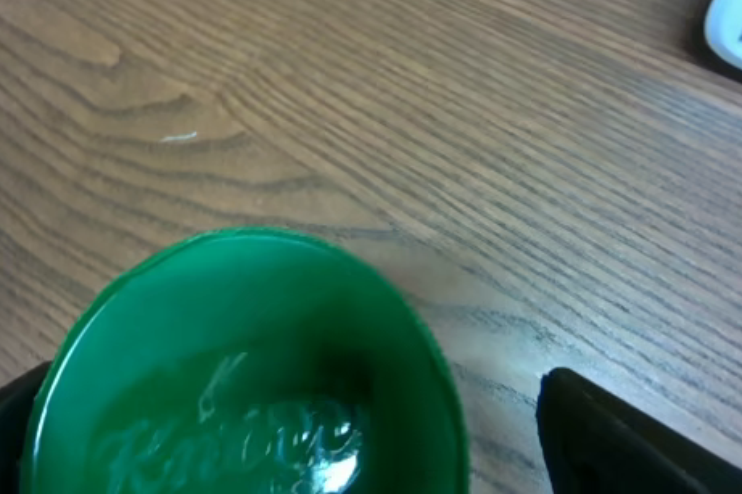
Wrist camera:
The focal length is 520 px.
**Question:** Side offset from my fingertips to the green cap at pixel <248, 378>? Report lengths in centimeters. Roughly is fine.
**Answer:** left 1cm

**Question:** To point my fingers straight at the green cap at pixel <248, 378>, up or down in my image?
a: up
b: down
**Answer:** a

